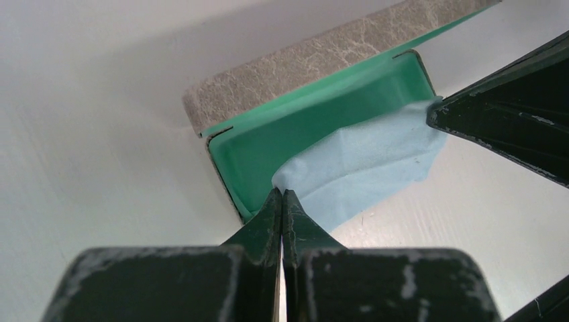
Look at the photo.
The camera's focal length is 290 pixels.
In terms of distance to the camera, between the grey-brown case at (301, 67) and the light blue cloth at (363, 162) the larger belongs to the light blue cloth.
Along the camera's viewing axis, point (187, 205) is 18cm out.
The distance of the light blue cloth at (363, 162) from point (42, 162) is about 18cm.
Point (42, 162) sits 16cm from the camera.
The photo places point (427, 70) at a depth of 22cm.
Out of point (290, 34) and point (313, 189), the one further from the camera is point (290, 34).
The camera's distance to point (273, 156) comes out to 19cm.
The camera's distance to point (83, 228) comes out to 16cm.
